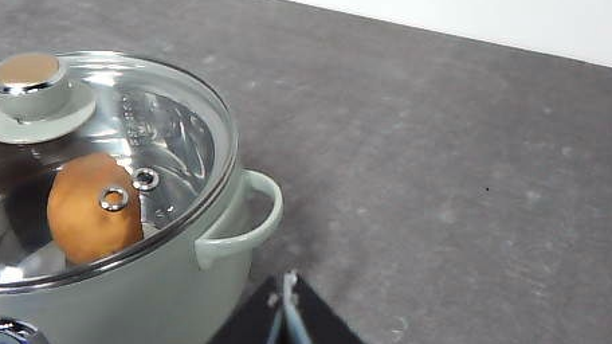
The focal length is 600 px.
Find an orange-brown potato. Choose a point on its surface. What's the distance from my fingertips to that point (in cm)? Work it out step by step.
Where the fingertips would meet: at (283, 291), depth ≈ 13.4 cm
Orange-brown potato: at (90, 233), depth ≈ 39.7 cm
Ahead = object depth - fingertip depth = 39.7 - 13.4 = 26.3 cm
Right of the fingertips ≈ -12.7 cm
Down from the fingertips ≈ 1.3 cm
Distance = √(ahead² + right² + down²) = √(26.3² + (-12.7)² + 1.3²) = 29.2 cm
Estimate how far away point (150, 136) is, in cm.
47.7
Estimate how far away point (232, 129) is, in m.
0.405
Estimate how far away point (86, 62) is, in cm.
46.8
